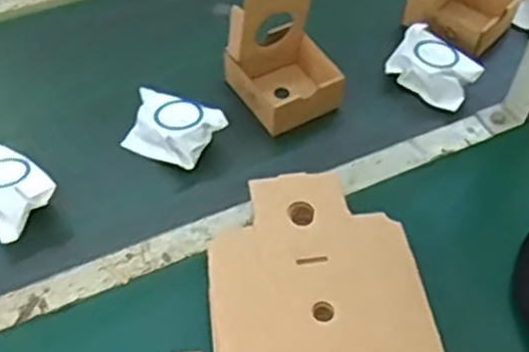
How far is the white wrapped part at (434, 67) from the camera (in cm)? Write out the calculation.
Endpoints: (393, 51), (464, 100)
Physical span ~ 10.6 cm
Span in the image = sqrt((464 - 393)**2 + (100 - 51)**2) = 86 px
Focal length ~ 710 px
Distance = focal length * physical span / span in the image = 710 * 10.6 / 86 = 87.5 cm
